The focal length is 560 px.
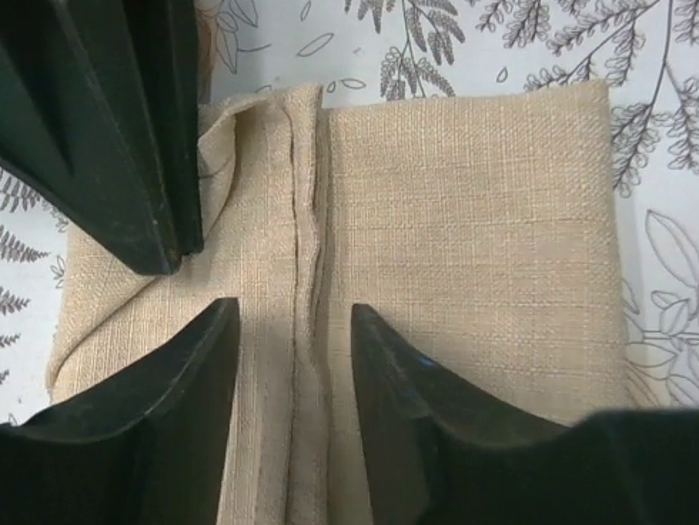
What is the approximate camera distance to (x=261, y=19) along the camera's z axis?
7.21 inches

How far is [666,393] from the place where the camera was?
138 millimetres

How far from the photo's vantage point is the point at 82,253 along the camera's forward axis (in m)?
0.167

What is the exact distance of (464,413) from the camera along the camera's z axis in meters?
0.078

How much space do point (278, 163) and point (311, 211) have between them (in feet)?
0.061

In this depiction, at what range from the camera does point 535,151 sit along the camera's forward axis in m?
0.146

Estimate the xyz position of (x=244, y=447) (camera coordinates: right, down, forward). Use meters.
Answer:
(-0.016, 0.028, 0.084)

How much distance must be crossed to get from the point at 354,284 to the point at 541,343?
0.049 meters

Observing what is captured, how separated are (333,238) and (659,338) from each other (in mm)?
84

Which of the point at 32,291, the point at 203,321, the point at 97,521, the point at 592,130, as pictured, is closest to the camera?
the point at 97,521

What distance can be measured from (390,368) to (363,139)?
0.264 ft

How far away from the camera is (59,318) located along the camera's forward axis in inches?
6.61

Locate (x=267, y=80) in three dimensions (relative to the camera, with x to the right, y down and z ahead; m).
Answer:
(-0.027, -0.059, 0.179)

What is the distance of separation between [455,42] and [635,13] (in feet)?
0.153

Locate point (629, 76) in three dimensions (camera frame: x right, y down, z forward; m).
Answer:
(0.073, -0.049, 0.151)

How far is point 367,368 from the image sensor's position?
0.316ft

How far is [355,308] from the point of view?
14.7 cm

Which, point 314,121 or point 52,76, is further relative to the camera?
point 314,121

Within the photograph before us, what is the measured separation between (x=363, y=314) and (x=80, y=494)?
0.361 feet

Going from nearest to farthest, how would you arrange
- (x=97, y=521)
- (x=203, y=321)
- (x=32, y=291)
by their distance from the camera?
(x=97, y=521)
(x=203, y=321)
(x=32, y=291)

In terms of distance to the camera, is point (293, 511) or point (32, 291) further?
point (32, 291)

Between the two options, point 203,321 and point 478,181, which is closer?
point 203,321

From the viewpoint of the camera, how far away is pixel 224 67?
0.184m
